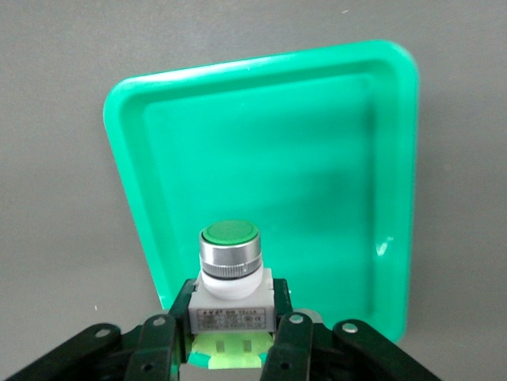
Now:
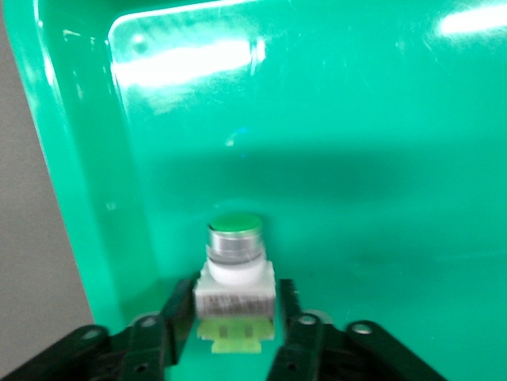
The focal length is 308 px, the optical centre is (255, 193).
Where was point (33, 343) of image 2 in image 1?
[109, 262]
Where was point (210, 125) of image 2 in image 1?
[195, 155]
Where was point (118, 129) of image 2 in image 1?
[150, 158]
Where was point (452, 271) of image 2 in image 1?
[323, 227]
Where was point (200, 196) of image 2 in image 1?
[192, 189]
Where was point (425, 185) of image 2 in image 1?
[305, 184]
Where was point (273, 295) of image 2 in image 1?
moved
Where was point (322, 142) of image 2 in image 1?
[251, 163]
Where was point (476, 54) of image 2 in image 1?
[325, 121]
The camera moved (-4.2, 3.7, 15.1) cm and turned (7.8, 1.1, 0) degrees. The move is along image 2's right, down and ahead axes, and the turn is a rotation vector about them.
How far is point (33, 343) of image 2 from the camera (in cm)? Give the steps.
In image 1: (109, 262)
Lens distortion: small
Corrected for the turn = (109, 262) rotated by (-7.8, -1.1, 0) degrees = (95, 309)
Disparity in x = 95 - 33 = 62 px
Pixels from centre = 95 - 255 = -160 px
Depth = (focal length * move right - pixels from centre * move ahead) / disparity = (308 * (-4.2) - (-160) * 15.1) / 62 = (-1293.6 - (-2416)) / 62 = 1122.4 / 62 = 18.1 cm
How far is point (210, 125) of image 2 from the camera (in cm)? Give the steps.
In image 1: (195, 155)
Lens distortion: small
Corrected for the turn = (195, 155) rotated by (-7.8, -1.1, 0) degrees = (189, 197)
Disparity in y = 197 - 125 = 72 px
Pixels from centre = 197 - 193 = 4 px
Depth = (focal length * move down - pixels from centre * move ahead) / disparity = (308 * 3.7 - 4 * 15.1) / 72 = (1139.6 - 60.4) / 72 = 1079.2 / 72 = 15.0 cm
